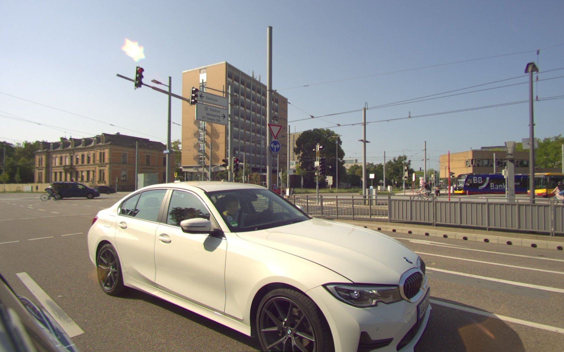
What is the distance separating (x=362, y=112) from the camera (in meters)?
22.4

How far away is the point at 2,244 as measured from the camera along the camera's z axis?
7091 mm

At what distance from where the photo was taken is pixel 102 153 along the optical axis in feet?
230

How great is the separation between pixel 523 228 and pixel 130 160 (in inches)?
3125

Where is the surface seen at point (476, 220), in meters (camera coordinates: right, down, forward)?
(5.96, 1.32, 8.77)

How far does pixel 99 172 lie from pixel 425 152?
70.5 metres

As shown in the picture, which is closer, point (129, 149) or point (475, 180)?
point (475, 180)

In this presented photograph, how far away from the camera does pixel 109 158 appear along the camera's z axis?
68976 mm

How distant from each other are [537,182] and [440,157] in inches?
2366

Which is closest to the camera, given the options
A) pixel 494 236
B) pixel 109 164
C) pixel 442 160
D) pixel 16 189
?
pixel 494 236

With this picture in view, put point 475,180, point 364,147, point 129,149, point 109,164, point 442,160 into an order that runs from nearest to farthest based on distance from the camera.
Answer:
point 364,147
point 475,180
point 442,160
point 109,164
point 129,149

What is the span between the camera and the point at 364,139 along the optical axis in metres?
22.3

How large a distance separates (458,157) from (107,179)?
75747mm

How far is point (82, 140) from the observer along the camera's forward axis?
75.7m

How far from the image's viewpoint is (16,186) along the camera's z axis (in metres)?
79.1

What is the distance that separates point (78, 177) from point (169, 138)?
7023 centimetres

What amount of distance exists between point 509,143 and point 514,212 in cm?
939

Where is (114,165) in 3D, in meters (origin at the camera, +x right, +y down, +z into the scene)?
(-38.90, -2.35, 69.97)

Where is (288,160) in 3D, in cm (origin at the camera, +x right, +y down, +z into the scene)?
(109, -152, 3111)

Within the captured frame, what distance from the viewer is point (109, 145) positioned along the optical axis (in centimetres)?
6893

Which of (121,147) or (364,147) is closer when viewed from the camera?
(364,147)

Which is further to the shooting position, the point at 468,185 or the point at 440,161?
the point at 440,161

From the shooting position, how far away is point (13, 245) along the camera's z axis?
7028 millimetres
